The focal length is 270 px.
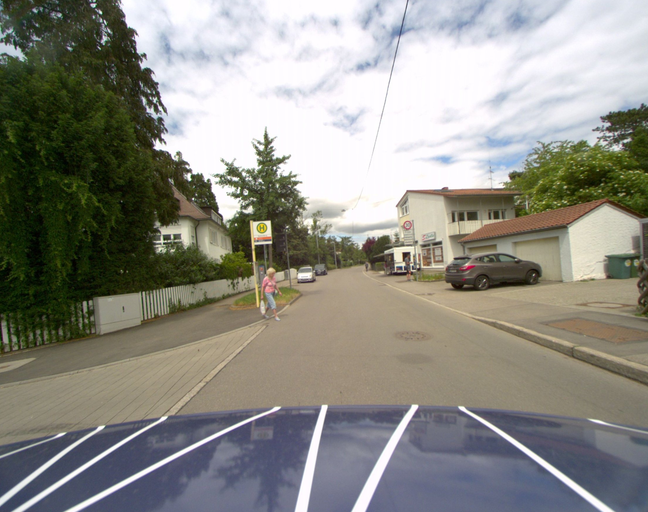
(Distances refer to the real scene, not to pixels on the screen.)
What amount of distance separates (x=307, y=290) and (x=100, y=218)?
43.2 ft

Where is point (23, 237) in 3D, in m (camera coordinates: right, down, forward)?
(-7.39, -0.44, 6.64)

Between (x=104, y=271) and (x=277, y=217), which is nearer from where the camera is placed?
(x=104, y=271)

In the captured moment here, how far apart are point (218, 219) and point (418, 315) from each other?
2990cm

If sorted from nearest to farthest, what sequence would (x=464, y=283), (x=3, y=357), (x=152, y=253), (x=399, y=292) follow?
1. (x=3, y=357)
2. (x=152, y=253)
3. (x=464, y=283)
4. (x=399, y=292)

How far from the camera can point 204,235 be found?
2500cm

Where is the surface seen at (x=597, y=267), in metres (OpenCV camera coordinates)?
(12.08, 0.54, 11.71)

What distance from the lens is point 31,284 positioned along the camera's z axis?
714 centimetres

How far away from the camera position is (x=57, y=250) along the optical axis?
22.5 feet

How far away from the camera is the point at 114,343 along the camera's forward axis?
7232mm

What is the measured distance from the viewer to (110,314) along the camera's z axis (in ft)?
26.8

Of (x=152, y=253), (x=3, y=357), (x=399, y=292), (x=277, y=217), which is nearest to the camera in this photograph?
(x=3, y=357)

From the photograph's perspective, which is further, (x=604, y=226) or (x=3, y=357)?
(x=604, y=226)

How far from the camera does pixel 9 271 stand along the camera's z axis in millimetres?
6496

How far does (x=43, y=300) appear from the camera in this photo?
727 centimetres

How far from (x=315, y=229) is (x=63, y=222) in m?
58.3

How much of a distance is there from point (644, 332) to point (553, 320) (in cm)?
147

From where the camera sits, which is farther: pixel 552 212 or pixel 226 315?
pixel 552 212

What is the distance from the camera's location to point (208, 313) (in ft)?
36.3

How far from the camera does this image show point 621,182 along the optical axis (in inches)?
560

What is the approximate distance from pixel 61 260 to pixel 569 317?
12653 mm

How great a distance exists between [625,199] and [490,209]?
13800 millimetres

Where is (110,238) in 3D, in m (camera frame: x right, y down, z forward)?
(-6.58, -0.52, 8.31)
